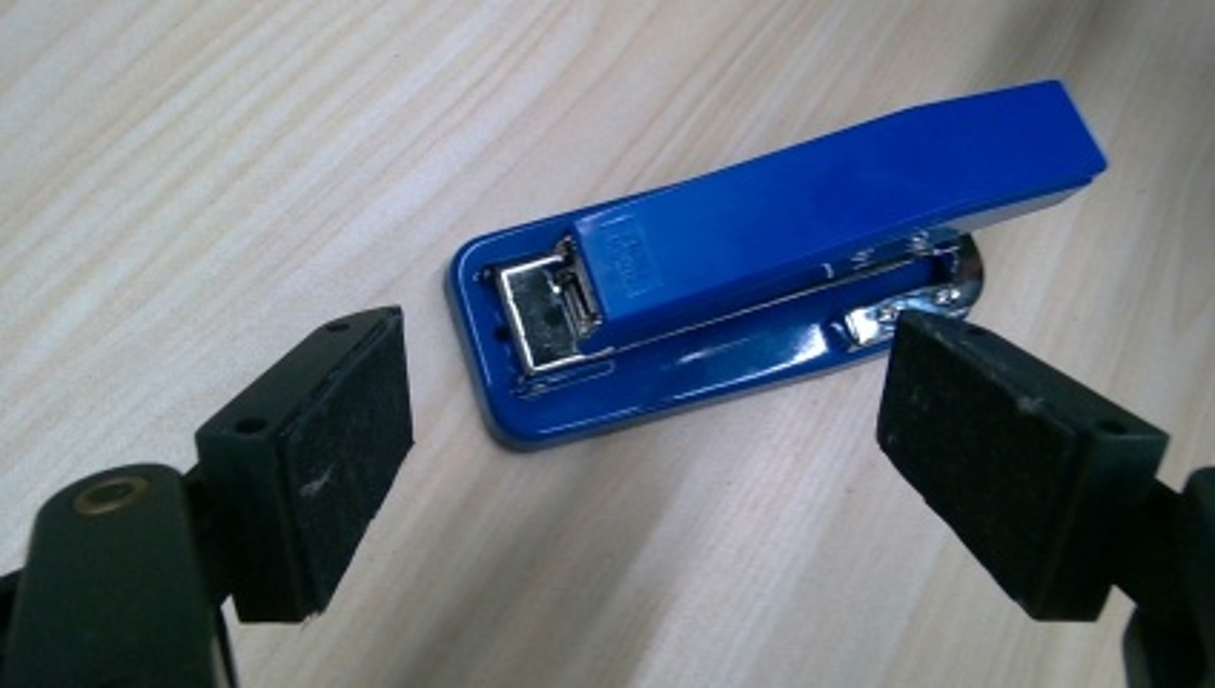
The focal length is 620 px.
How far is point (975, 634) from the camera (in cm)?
14.8
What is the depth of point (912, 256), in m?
0.144
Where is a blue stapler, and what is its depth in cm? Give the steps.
Location: (712, 288)
Opposite edges: (467, 360), (1101, 170)
Apparent size = √((1101 − 467)² + (360 − 170)²) = 662 px
True size ≈ 13.7 cm
Distance = focal length × true size ÷ apparent size = 620 × 13.7 ÷ 662 = 12.8 cm
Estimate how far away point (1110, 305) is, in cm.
18.7
